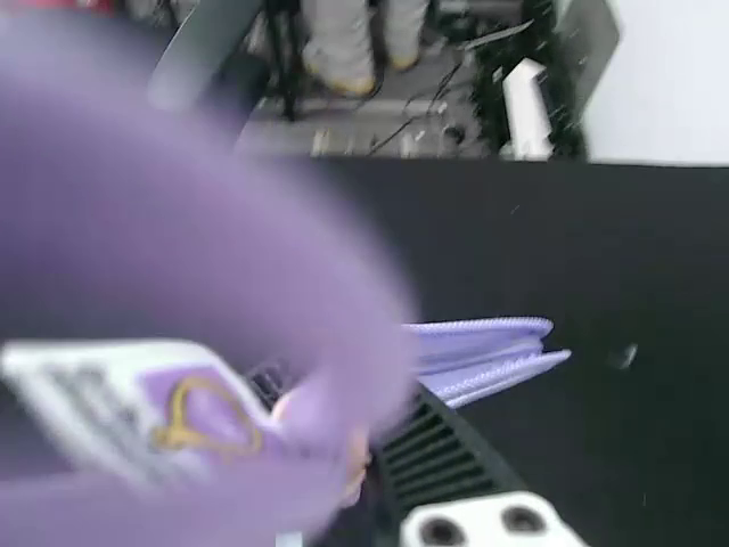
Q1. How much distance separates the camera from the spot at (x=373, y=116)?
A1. Around 132.6 centimetres.

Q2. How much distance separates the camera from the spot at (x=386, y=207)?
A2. Around 40.1 centimetres.

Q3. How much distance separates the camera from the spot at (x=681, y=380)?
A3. Around 33.3 centimetres.

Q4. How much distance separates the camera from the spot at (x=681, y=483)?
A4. Around 31.0 centimetres.

